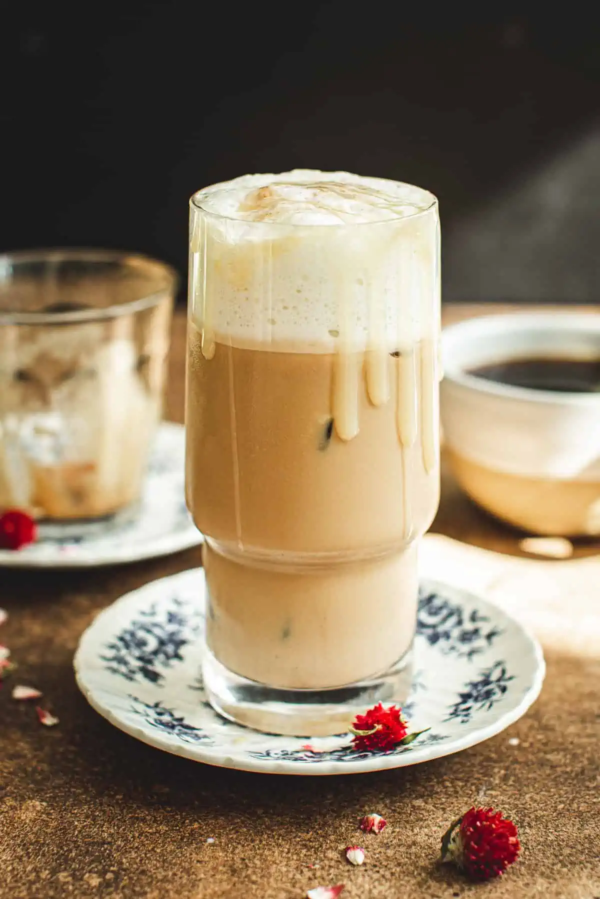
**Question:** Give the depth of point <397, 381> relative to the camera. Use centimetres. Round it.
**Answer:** 45 centimetres

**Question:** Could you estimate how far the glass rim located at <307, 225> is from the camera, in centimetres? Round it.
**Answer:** 43 centimetres

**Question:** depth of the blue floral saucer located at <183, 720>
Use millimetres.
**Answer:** 476 millimetres

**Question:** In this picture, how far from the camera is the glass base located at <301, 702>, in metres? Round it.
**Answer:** 0.47 metres

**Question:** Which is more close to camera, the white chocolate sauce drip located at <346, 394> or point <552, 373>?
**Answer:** the white chocolate sauce drip located at <346, 394>

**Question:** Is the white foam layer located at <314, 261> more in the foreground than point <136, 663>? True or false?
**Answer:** true

